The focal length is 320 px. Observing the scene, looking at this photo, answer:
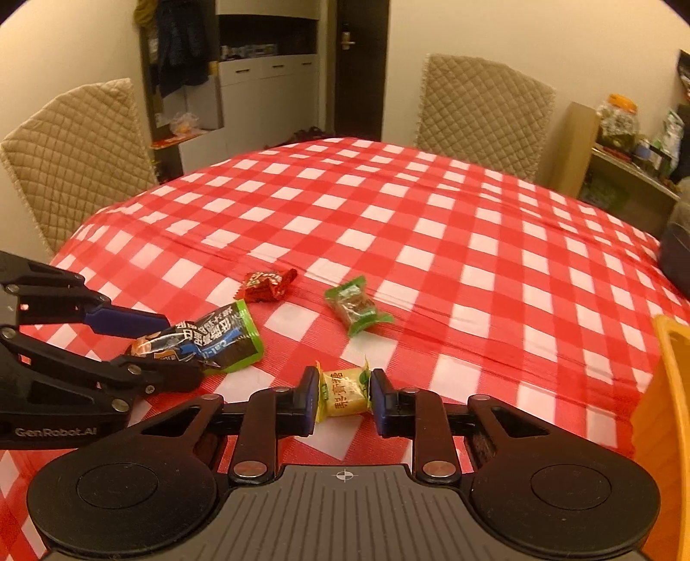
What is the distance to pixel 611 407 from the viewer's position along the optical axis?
0.151 meters

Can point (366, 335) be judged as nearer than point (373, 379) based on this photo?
No

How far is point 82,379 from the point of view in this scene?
0.294 ft

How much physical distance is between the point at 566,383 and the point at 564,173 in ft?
3.189

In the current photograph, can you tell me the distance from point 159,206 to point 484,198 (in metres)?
0.387

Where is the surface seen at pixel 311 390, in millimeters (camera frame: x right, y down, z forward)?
(-11, 31, 105)

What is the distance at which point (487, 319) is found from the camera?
0.685ft

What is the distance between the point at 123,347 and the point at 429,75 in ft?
3.421

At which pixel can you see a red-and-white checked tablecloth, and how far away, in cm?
(431,224), 30.0 cm

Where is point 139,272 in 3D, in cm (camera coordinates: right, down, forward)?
(-17.6, -2.2, 23.8)

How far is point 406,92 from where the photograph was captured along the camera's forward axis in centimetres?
106.8

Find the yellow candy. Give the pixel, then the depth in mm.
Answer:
(343, 392), 134 mm

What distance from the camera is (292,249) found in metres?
0.261

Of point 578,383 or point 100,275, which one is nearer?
point 578,383

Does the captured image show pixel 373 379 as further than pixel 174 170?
No

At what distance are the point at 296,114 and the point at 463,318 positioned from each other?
2.795m

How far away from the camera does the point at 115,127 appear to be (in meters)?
0.613

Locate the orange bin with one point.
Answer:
(666, 414)

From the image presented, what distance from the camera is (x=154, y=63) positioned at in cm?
137.3

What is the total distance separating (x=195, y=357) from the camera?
0.160m
